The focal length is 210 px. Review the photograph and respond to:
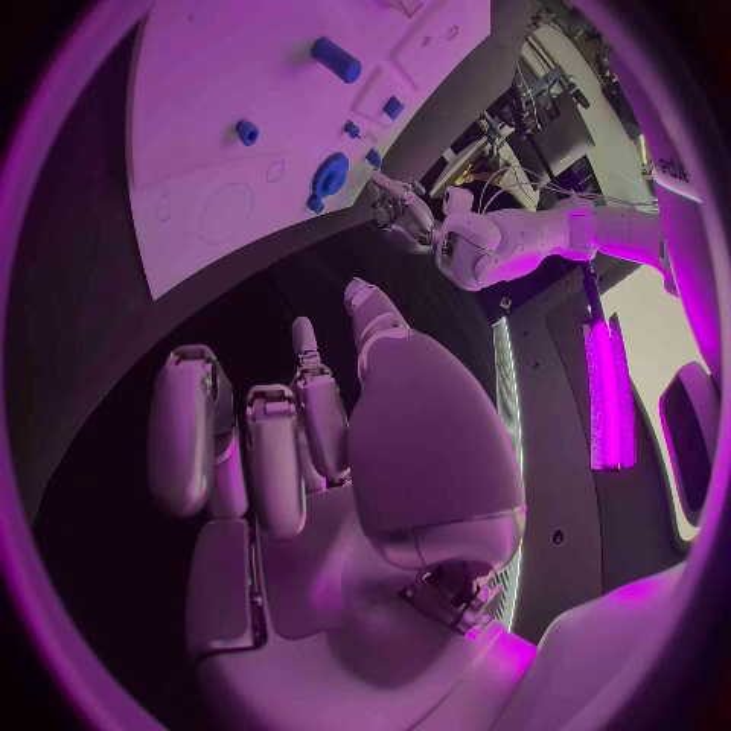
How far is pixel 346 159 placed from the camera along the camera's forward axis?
0.229 metres

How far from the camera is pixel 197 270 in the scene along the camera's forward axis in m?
0.175

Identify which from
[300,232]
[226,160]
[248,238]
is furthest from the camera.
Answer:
[300,232]

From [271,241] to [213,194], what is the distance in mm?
162

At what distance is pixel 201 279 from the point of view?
0.200m

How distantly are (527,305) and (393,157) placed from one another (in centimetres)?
272.5

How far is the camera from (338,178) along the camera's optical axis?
24.1 cm

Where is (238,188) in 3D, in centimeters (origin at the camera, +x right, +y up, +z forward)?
(-11.5, 13.5, 14.6)

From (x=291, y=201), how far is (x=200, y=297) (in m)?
0.161

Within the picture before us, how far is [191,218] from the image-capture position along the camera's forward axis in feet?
0.405

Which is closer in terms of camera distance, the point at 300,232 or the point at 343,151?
the point at 343,151

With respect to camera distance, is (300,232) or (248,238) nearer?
(248,238)

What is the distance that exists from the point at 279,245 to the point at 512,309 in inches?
113.36

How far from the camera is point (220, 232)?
0.168m

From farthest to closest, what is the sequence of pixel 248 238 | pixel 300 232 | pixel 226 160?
pixel 300 232 → pixel 248 238 → pixel 226 160

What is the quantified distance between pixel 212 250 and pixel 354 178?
0.260 metres

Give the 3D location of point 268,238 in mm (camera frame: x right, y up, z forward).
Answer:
(-138, 155, 271)

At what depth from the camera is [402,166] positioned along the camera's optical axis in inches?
15.99

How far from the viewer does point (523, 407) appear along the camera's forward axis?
1.377 m

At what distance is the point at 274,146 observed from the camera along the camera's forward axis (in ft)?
0.434

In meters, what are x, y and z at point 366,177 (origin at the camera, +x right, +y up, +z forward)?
(0.013, 0.294, 0.335)

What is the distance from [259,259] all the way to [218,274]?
0.268 ft
